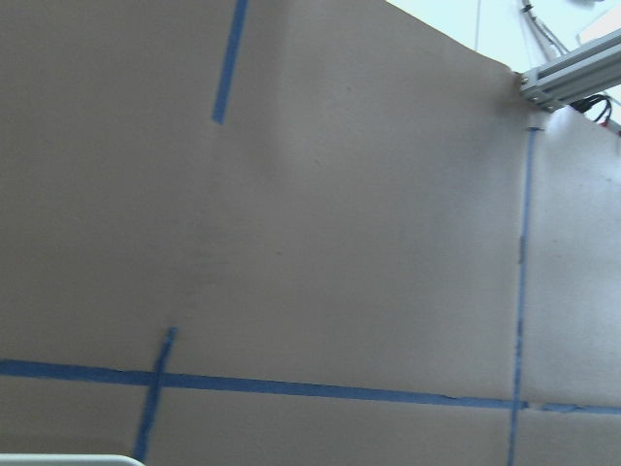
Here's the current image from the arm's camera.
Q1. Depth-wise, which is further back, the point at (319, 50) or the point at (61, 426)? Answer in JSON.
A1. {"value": "point at (319, 50)"}

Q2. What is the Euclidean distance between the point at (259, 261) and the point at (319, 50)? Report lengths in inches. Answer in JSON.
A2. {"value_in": 9}

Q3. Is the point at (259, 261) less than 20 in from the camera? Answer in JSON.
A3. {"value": true}

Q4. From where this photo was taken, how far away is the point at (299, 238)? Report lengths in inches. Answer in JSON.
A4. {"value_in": 17}

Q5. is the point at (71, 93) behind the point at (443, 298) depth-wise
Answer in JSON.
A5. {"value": false}

